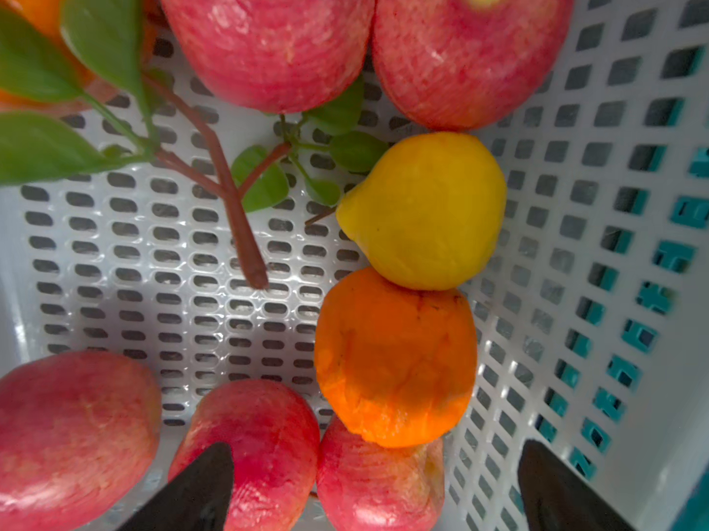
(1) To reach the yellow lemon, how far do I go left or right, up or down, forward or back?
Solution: right by 1.7 cm; up by 5.8 cm; forward by 3.8 cm
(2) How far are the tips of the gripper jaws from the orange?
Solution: roughly 2.9 cm
